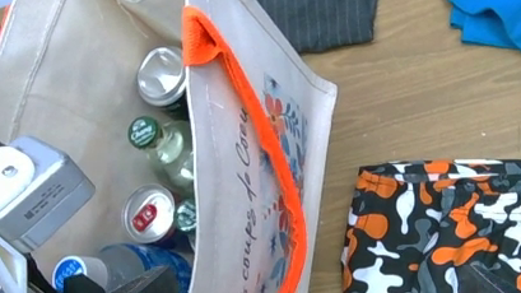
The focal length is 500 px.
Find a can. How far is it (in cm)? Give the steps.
Position in the image: (159, 77)
Endpoints: (159, 48), (163, 110)
Apparent size = √((163 − 159)² + (110 − 48)²) = 62 px
True size ≈ 5.6 cm
Distance = focal length × true size ÷ apparent size = 500 × 5.6 ÷ 62 = 45.2 cm
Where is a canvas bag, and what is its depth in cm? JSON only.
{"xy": [83, 23], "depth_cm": 38.1}
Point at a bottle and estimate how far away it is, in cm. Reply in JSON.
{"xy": [168, 144], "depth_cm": 42.0}
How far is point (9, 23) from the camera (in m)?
0.338
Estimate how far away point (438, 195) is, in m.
0.481
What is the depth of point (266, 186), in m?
0.356
